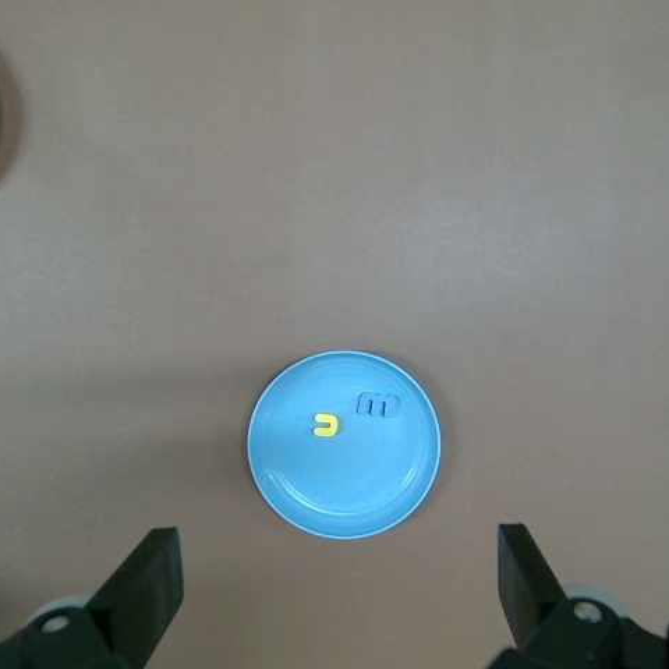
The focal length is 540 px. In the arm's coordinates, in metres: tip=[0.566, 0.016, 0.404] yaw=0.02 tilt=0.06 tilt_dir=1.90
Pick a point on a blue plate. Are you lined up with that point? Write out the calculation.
Blue plate: pixel (343, 442)
Spot straight below the gripper: (369, 371)
Gap right in the image ~ -0.029 m
Gap up in the image ~ -0.076 m
Image right, in the arm's axes = (cos(yaw), sin(yaw)) = (cos(0.02), sin(0.02)) = (1.000, 0.020)
Image up, in the arm's axes = (-sin(yaw), cos(yaw)) = (-0.020, 1.000)
Move = gap right * image right + gap up * image up = -0.029 * (1.000, 0.020) + (-0.076) * (-0.020, 1.000) = (-0.027, -0.077) m
Goal = tip + move = (0.566, 0.016) + (-0.027, -0.077) = (0.539, -0.061) m
Distance to move = sqrt((-0.027)**2 + (-0.077)**2) = 0.082 m
Lined up (within 0.02 m)? 0.082 >= 0.02, so no
